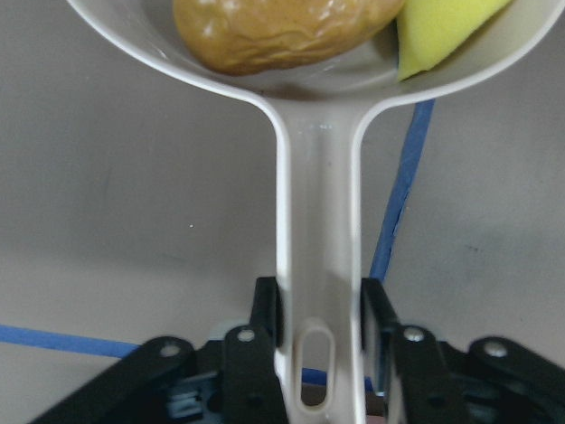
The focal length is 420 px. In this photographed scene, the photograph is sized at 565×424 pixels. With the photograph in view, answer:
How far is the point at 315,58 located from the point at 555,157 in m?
0.165

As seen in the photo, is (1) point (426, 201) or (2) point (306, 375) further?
(1) point (426, 201)

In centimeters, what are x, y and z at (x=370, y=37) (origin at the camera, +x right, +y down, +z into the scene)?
(3.6, -7.2, 17.3)

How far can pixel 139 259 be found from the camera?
23.1 cm

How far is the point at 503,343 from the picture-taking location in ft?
0.342

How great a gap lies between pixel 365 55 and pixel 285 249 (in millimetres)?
98

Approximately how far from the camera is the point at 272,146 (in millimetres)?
226

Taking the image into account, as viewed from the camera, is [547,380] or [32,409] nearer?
[547,380]

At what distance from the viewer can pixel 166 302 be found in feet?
0.777

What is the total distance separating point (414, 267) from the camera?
24.7cm

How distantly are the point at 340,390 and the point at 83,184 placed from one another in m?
0.162

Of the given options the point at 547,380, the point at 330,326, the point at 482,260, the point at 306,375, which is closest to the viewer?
the point at 547,380

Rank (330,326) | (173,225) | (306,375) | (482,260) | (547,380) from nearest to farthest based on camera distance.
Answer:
(547,380) < (330,326) < (306,375) < (173,225) < (482,260)

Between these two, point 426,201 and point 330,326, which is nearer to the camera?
point 330,326

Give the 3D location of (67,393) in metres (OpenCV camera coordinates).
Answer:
(-0.122, 0.103, 0.241)

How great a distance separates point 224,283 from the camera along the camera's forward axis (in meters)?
0.238

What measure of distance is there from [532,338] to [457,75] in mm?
188

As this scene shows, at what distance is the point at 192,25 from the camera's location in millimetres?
163

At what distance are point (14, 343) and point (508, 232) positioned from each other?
288mm

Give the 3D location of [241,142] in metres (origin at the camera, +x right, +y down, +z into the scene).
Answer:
(-0.022, -0.037, 0.224)

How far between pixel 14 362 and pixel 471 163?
27.9 cm

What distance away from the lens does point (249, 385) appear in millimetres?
89

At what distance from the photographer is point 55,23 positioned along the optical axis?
0.675ft
